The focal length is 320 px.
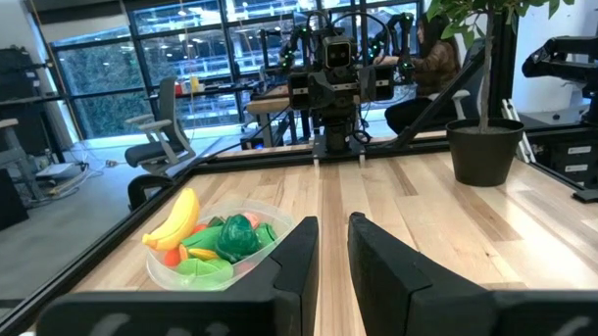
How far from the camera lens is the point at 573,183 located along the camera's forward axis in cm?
51.6

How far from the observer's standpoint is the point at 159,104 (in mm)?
2826

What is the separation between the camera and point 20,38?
154.43 inches

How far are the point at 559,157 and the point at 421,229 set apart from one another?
20.65 inches

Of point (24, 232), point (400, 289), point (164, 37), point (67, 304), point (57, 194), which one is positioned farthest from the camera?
point (164, 37)

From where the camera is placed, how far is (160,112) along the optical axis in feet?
9.206

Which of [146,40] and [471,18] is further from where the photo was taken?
[146,40]

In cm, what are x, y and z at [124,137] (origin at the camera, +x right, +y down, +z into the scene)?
(-259.2, -44.9, 470.7)

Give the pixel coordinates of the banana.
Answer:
(175, 221)

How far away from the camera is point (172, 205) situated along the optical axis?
632mm

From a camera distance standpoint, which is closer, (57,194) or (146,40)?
(57,194)

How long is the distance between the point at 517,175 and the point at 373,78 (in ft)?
1.040

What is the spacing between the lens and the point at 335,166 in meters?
0.733

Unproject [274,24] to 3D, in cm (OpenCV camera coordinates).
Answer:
(-33.2, -191.0, 423.9)

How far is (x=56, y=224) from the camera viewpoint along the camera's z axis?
8.723ft

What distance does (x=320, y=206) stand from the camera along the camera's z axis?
1.803 feet

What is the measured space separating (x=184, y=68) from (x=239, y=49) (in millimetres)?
822

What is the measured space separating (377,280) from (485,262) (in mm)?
358
